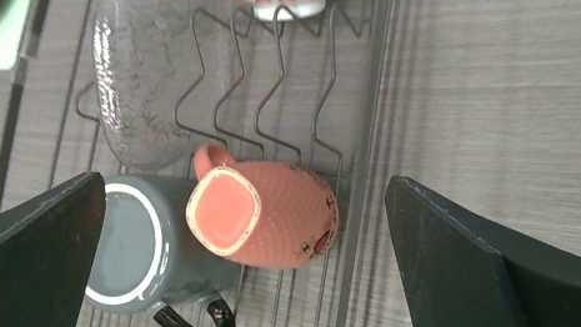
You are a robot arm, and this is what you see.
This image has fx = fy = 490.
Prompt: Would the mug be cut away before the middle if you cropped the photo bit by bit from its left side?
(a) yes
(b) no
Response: a

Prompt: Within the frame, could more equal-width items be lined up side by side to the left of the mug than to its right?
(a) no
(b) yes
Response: a

